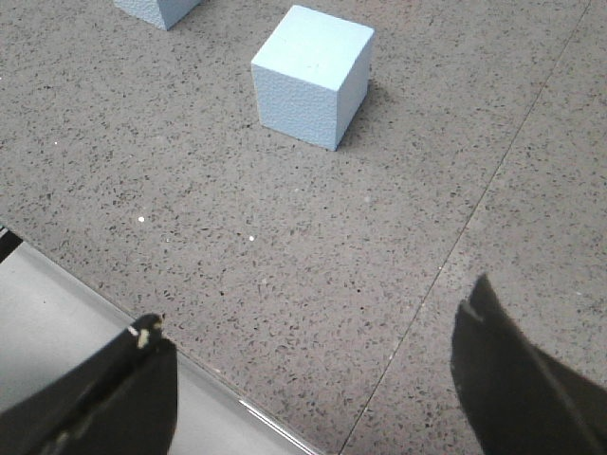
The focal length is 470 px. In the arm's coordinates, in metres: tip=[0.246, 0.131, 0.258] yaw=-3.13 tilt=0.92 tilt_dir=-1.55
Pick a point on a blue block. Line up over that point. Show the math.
Blue block: pixel (310, 66)
Where the gripper would land: (318, 432)
Error right in the picture ~ 0.003 m
Error up in the picture ~ 0.193 m
Picture right, in the arm's axes = (cos(yaw), sin(yaw)) = (cos(-3.13), sin(-3.13)) = (-1.000, -0.012)
Picture up, in the arm's axes = (-sin(yaw), cos(yaw)) = (0.012, -1.000)
Move = error right * picture right + error up * picture up = 0.003 * (-1.000, -0.012) + 0.193 * (0.012, -1.000) = (-0.001, -0.193) m
Goal = tip + move = (0.246, 0.131) + (-0.001, -0.193) = (0.245, -0.062) m
Distance to move = sqrt((-0.001)**2 + (-0.193)**2) = 0.193 m
Lined up before the move (within 0.02 m)? 0.193 >= 0.02, so no
